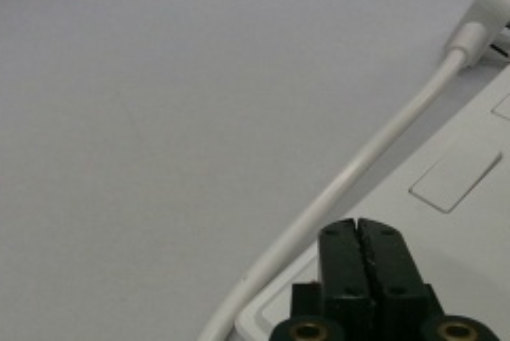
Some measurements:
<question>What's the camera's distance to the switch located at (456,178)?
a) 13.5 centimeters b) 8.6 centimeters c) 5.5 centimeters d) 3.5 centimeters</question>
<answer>a</answer>
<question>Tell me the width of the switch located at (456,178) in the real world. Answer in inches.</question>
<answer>0.5 inches</answer>
